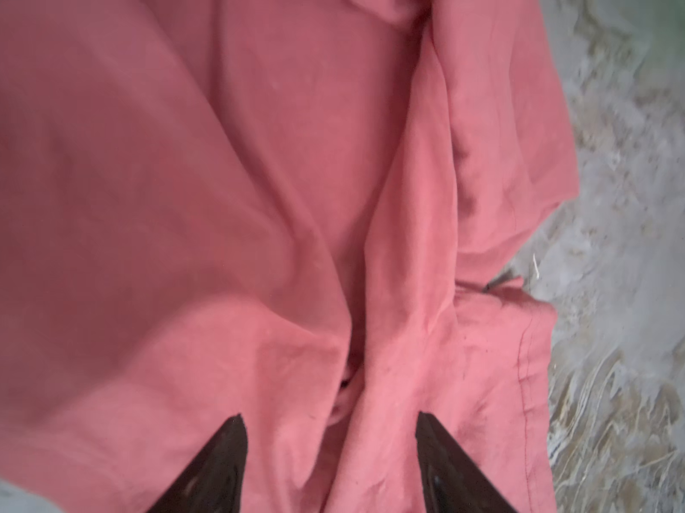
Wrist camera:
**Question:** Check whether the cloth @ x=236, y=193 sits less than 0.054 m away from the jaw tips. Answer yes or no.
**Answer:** no

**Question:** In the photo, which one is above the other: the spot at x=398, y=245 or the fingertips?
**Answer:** the spot at x=398, y=245

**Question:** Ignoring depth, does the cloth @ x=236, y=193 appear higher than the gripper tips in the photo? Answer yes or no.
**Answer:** yes

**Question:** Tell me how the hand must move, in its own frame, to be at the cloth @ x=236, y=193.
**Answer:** 0.047 m left; 0.054 m up; 0.085 m forward

